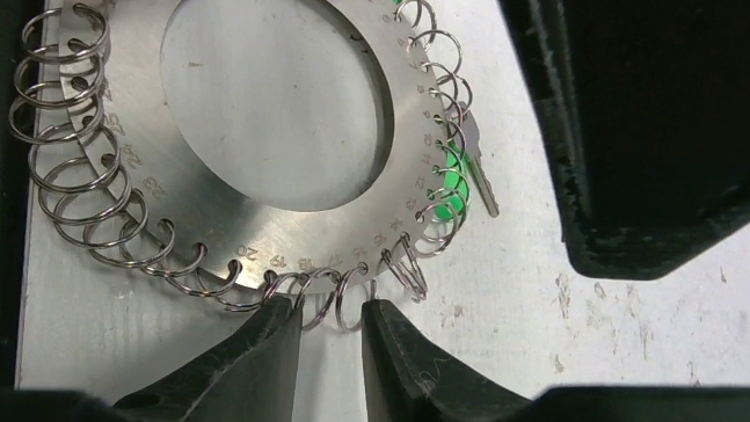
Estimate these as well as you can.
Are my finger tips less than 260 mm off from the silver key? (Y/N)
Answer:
Y
